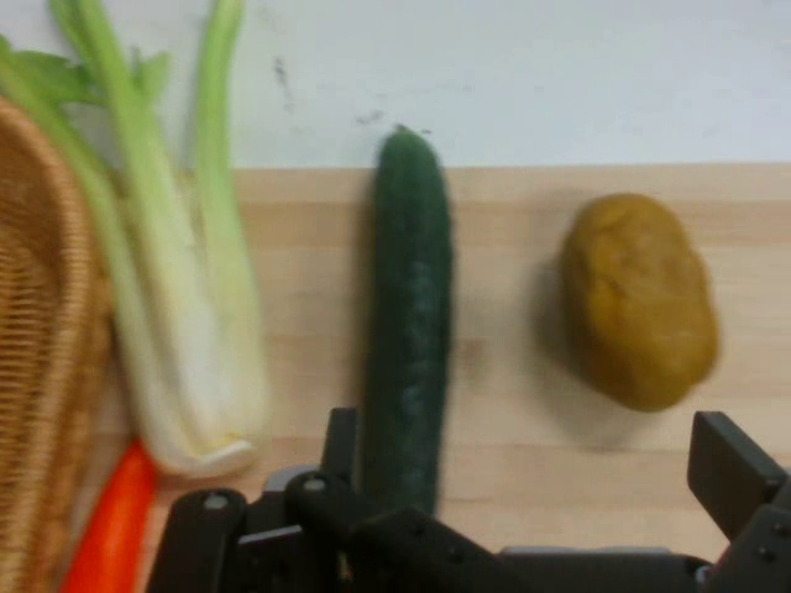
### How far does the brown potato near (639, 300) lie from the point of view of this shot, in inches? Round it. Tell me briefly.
Its depth is about 12 in.

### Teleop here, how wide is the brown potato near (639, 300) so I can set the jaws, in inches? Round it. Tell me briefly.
My estimate is 2 in.

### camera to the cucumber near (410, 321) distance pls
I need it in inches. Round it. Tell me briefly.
The depth is 12 in.

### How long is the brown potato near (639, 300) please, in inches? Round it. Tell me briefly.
Around 4 in long.

